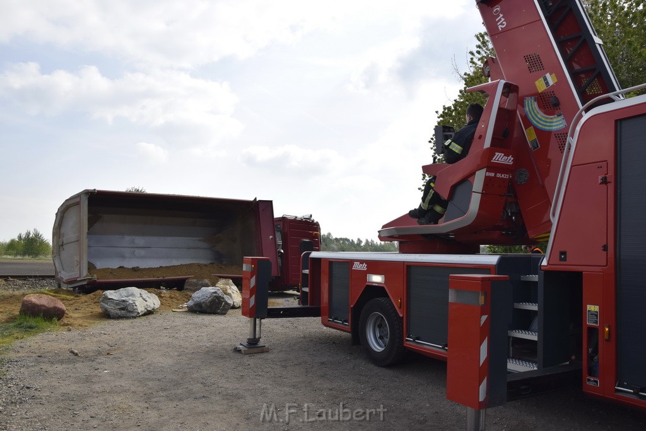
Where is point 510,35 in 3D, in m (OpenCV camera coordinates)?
(2.09, -2.00, 5.89)

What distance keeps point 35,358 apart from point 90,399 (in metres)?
1.98

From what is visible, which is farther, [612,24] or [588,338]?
[612,24]

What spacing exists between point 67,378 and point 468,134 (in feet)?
16.3

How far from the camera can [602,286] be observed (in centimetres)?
375

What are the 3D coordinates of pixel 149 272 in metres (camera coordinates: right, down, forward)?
(-3.96, 1.30, 12.09)

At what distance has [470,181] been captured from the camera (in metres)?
5.48

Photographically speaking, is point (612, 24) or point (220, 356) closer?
point (220, 356)

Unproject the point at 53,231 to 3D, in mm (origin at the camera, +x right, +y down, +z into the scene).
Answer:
(-6194, 378, 12156)

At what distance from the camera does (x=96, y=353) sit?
6.76m

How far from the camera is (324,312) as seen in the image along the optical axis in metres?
7.17

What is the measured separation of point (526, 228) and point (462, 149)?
1096 millimetres

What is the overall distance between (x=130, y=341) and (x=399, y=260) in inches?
164

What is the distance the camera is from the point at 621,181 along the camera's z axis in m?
3.73

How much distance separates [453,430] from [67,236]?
10.2 meters

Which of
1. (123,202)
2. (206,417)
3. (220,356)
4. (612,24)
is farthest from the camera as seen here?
(612,24)

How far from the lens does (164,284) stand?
1199 centimetres

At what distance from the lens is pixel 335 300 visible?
6988 millimetres

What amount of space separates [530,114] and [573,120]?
2.82 feet

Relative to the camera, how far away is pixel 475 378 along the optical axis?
3178mm

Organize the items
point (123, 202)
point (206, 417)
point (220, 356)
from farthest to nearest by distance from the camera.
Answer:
point (123, 202)
point (220, 356)
point (206, 417)

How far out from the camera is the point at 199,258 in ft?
43.7

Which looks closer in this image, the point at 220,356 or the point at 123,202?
the point at 220,356
